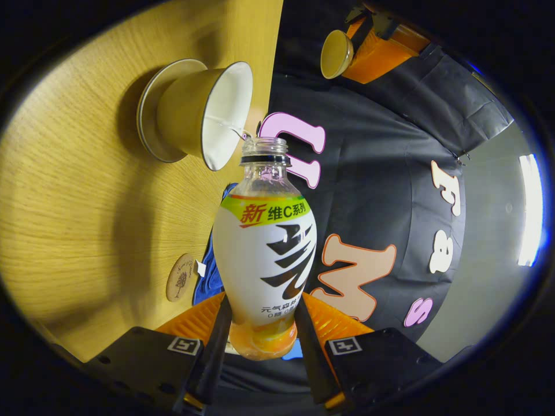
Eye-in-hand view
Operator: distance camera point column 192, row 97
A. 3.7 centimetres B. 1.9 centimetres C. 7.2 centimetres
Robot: C
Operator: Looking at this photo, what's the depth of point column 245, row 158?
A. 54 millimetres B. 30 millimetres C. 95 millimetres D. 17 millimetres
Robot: C
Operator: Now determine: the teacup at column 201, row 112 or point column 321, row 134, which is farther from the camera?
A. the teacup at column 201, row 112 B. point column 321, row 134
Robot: B
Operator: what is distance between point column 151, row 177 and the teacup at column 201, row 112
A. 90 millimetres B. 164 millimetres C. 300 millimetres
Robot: A
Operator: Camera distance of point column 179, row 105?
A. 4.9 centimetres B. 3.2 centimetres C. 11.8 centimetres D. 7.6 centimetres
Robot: D
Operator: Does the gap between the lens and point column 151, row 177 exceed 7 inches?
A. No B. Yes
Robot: A
